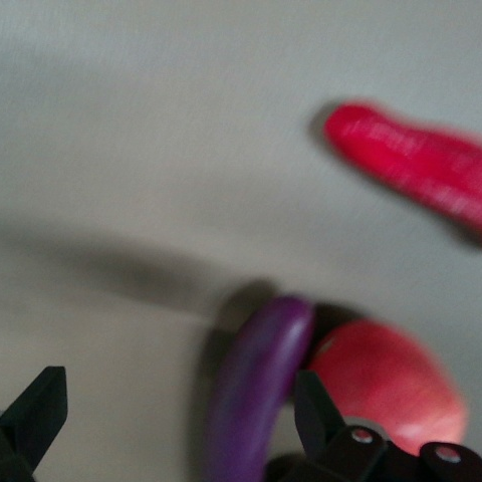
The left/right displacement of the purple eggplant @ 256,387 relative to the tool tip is 3.6 cm right.
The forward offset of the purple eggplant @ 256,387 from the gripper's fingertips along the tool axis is 2.9 cm.
